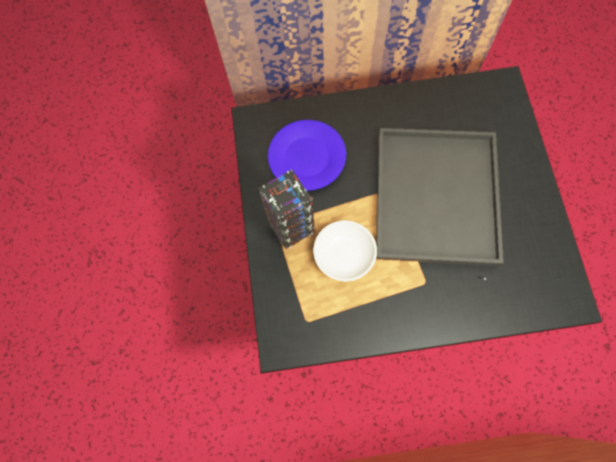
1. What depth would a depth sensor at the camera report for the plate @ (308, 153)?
3.9 feet.
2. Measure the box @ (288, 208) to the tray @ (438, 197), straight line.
1.3 feet.
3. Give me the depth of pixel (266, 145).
4.0 feet.
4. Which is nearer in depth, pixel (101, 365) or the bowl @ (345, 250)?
The bowl @ (345, 250).
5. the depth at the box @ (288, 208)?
3.1 feet.
